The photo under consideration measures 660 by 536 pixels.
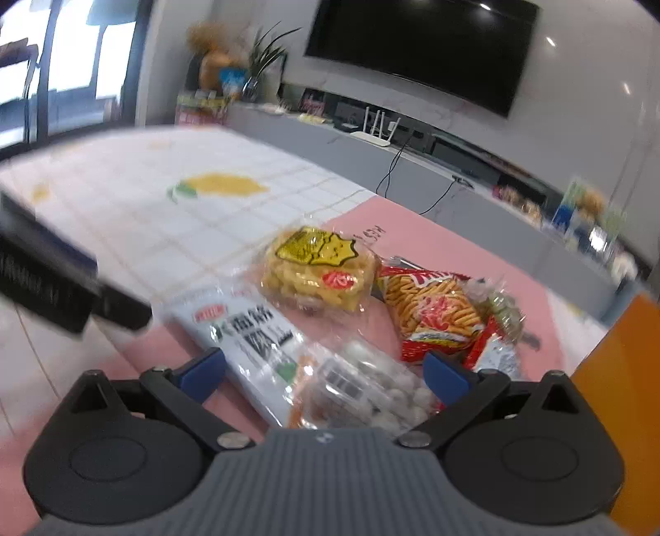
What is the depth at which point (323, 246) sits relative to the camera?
21.7 centimetres

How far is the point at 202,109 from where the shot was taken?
1.782 meters

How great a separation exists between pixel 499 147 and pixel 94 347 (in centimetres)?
175.2

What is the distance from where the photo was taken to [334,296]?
188 millimetres

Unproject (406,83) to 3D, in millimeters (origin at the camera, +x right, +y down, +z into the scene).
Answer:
(446, -1097, 1440)

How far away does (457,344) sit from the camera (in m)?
0.165

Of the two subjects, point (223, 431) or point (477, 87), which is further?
point (477, 87)

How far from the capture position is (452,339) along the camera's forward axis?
0.542ft

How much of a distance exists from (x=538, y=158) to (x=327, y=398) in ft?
5.577

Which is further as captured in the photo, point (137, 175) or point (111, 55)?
point (111, 55)

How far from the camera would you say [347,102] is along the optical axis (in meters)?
1.686

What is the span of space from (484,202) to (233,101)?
170.4 centimetres

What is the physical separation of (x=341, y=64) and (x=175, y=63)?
1674mm

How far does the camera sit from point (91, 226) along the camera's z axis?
0.723 feet

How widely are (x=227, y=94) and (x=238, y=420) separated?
2.287m

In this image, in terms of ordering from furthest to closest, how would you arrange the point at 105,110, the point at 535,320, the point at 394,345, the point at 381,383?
1. the point at 105,110
2. the point at 535,320
3. the point at 394,345
4. the point at 381,383

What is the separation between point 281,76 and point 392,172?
3.867ft

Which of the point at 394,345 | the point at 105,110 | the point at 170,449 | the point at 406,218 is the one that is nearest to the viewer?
the point at 170,449

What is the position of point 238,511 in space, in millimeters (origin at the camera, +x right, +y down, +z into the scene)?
(-15, 41, 41)

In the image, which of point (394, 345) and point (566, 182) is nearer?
point (394, 345)

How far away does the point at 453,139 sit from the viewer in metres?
1.471

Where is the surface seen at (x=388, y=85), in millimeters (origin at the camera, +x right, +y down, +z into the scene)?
(355, -1114, 1498)

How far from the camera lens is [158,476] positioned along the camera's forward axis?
0.148ft
